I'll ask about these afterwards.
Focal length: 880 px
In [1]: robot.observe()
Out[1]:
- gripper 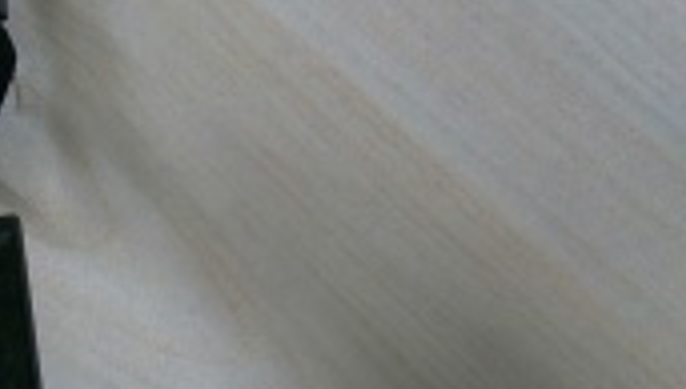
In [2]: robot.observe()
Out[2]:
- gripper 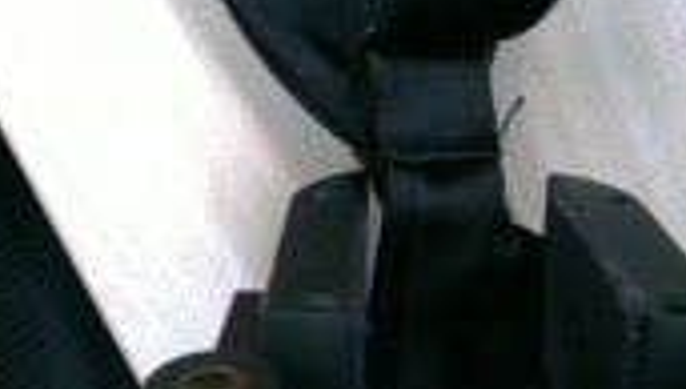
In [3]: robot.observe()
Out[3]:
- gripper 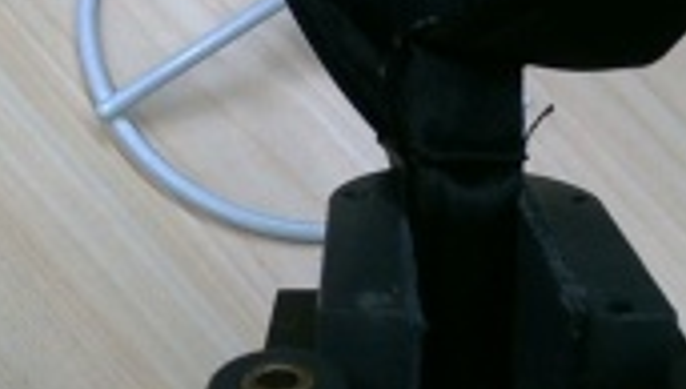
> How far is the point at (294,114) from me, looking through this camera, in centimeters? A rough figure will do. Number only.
26
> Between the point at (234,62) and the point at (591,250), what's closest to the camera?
point at (591,250)
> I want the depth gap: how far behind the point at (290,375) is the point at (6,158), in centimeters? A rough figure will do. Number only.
16
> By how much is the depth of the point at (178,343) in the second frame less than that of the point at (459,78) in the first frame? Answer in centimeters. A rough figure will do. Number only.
3
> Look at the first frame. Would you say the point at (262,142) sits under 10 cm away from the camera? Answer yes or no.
No
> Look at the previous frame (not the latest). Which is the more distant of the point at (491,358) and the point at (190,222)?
point at (190,222)
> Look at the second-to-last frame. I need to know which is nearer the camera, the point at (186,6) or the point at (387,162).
point at (387,162)
